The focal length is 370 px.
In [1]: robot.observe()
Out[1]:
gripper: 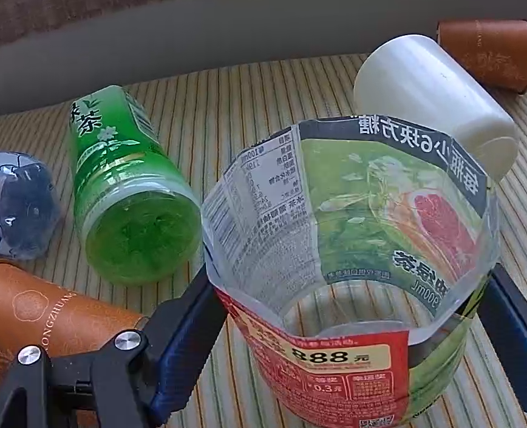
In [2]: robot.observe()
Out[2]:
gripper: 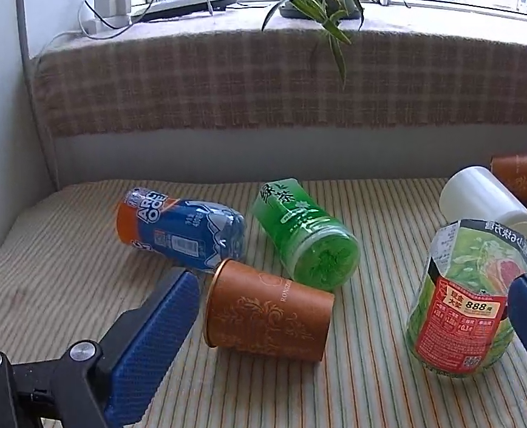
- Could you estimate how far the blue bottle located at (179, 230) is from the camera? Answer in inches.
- 13.3 inches.
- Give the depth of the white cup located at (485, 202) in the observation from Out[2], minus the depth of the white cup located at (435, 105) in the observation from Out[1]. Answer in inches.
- 5.5 inches.
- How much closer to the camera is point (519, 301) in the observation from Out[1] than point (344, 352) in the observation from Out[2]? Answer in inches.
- 7.9 inches.
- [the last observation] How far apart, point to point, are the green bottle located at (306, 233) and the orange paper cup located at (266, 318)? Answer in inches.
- 3.5 inches.
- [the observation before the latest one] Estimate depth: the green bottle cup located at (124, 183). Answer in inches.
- 6.4 inches.
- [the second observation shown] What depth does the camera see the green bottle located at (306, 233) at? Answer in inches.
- 12.1 inches.
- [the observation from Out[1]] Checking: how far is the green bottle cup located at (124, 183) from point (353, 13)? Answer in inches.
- 11.8 inches.
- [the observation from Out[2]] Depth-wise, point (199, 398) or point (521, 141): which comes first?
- Point (199, 398).
